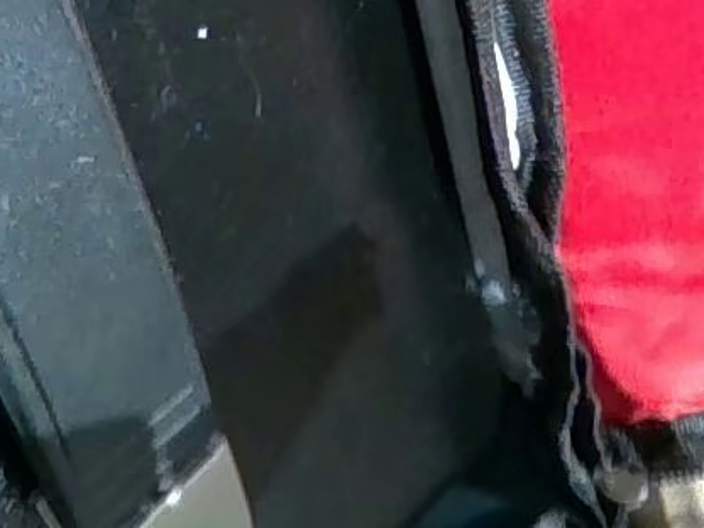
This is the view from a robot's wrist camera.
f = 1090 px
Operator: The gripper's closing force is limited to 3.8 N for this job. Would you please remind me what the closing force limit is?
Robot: It's 3.8 N.
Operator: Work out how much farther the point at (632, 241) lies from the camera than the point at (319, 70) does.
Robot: ~4.4 centimetres.
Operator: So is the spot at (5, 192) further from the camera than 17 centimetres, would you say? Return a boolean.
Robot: False
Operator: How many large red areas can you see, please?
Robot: Just one.
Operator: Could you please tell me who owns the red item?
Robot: I can't tell from the photo.
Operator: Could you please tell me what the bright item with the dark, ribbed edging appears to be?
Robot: It appears to be a piece of red fabric with black woven trim.
